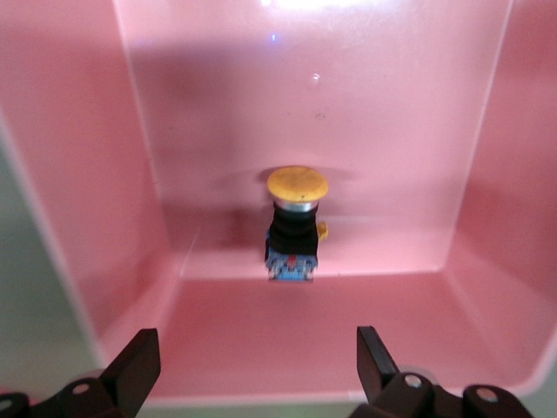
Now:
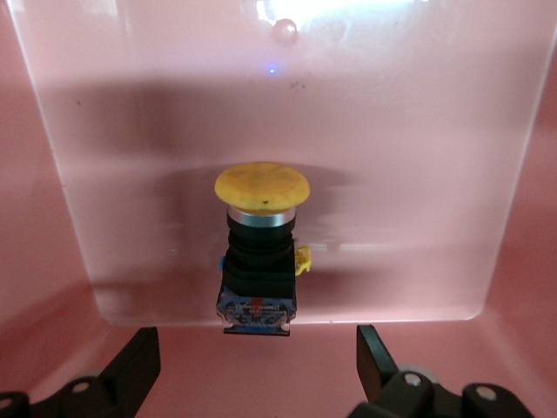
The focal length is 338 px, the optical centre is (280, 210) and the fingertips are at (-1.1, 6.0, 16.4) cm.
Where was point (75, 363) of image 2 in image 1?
[160, 305]
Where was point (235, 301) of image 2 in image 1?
[278, 258]
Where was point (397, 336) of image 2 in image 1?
[385, 284]
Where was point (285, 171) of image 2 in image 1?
[311, 173]
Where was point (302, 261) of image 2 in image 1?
[322, 232]
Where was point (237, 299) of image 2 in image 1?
[279, 256]
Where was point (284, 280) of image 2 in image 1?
[310, 244]
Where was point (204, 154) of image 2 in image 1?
[257, 161]
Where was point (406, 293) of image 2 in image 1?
[392, 252]
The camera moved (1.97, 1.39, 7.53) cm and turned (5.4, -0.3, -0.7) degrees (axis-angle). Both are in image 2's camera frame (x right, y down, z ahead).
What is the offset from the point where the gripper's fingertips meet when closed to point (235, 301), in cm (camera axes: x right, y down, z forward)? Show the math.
In image 1: (278, 258)
Lens distortion: small
With the camera's turn undone = (278, 258) rotated by (-5.4, 0.3, 0.7) degrees = (279, 291)
Parallax in x = 279 - 235 = 44 px
Pixels from centre = 279 - 280 = -1 px
Depth = (focal length · move right - pixels from centre · move ahead) / parallax = (338 · 1.97 - (-1) · 7.53) / 44 = (665.86 - (-7.53)) / 44 = 673.39 / 44 = 15.3 cm
Right of the camera = (x - centre x) · depth / focal length = (235 - 280) · 15.3 / 338 = -2.0 cm
Down from the camera = (y - centre y) · depth / focal length = (301 - 210) · 15.3 / 338 = 4.1 cm
Offset = (right, down, depth) - fingertips = (-2.0, 4.1, 15.3) - (-1.1, 6.0, 16.4) = (-0.9, -1.9, -1.1) cm
Between the fingers? no
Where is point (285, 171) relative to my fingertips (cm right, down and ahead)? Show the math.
In image 1: (311, 173)
Lens distortion: small
With the camera's turn undone = (311, 173) rotated by (-5.4, 0.3, 0.7) degrees = (313, 205)
Parallax in y = 205 - 171 = 34 px
Pixels from centre = 205 - 210 = -5 px
Depth = (focal length · move down - pixels from centre · move ahead) / parallax = (338 · 1.39 - (-5) · 7.53) / 34 = (469.82 - (-37.65)) / 34 = 507.47 / 34 = 14.9 cm
Right of the camera = (x - centre x) · depth / focal length = (285 - 280) · 14.9 / 338 = 0.2 cm
Down from the camera = (y - centre y) · depth / focal length = (171 - 210) · 14.9 / 338 = -1.7 cm
Offset = (right, down, depth) - fingertips = (0.2, -1.7, 14.9) - (-1.1, 6.0, 16.4) = (1.3, -7.7, -1.5) cm
Between the fingers? no
